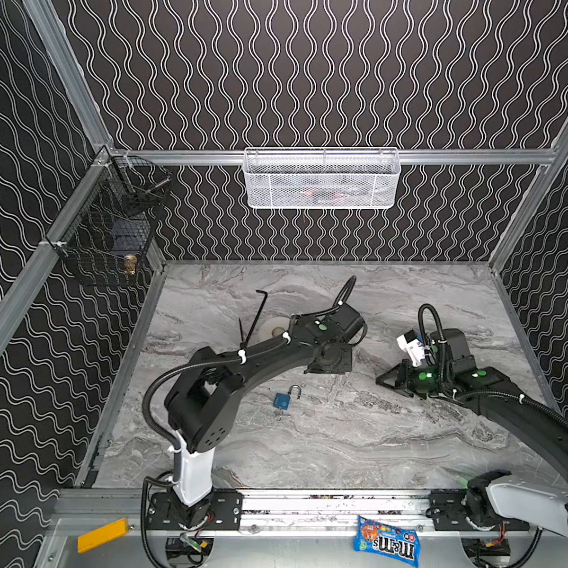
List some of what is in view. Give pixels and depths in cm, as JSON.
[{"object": "blue padlock", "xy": [281, 400], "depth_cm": 90.9}, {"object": "white mesh basket", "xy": [351, 182], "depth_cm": 95.8}, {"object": "black hex key", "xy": [260, 308], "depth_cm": 109.8}, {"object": "black wire basket", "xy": [111, 234], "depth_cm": 92.5}, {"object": "brass item in black basket", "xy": [128, 259], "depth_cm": 82.4}]
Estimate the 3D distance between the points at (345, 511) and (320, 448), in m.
0.140
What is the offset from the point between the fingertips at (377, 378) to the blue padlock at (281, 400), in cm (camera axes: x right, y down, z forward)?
-23.1, 7.3, 7.7
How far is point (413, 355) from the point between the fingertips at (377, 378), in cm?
10.9
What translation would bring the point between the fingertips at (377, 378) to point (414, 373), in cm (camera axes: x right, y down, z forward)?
6.2, -3.1, -8.7
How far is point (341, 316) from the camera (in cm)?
71.2
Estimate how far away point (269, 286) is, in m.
1.157
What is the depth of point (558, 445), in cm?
47.3
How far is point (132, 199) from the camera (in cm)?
94.4
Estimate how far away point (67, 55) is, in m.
0.762
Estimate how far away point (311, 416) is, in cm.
89.3
